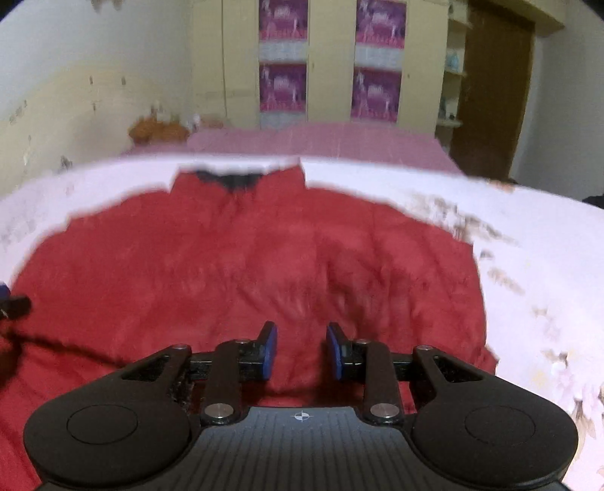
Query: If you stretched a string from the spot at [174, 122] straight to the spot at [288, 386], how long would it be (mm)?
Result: It's about 1853mm.
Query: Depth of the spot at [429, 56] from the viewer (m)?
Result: Roughly 1.596m.
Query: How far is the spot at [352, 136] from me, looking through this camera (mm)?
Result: The depth is 1487mm.
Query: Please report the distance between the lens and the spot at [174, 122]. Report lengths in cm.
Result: I'd estimate 150.1cm.
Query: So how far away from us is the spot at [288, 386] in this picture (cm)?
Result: Approximately 12.4cm.
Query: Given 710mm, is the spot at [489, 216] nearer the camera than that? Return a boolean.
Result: true
